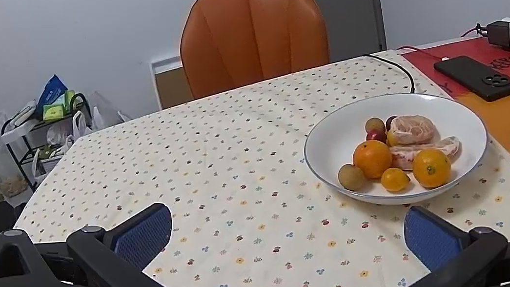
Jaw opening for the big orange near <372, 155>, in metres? 0.039 metres
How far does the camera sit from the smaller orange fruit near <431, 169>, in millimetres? 336 millimetres
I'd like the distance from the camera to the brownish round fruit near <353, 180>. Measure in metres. 0.369 metres
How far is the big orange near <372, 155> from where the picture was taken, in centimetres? 37.5 centimetres
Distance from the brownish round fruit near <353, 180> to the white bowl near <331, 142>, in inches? 3.4 inches
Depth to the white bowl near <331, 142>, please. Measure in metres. 0.448 metres
